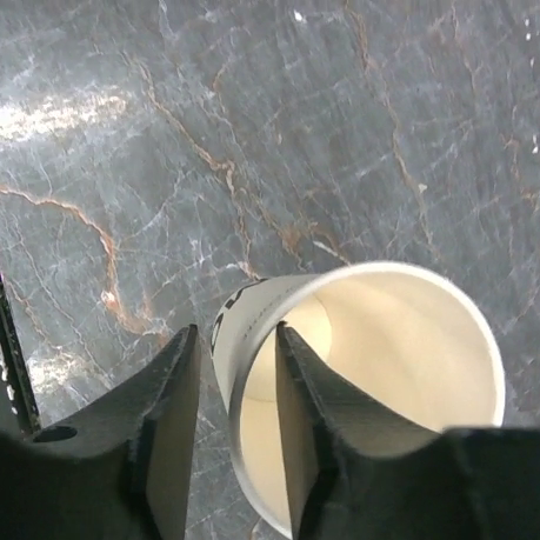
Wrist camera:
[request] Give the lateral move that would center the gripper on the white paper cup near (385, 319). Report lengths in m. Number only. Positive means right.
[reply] 0.057
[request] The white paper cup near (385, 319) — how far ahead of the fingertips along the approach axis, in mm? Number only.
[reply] 32
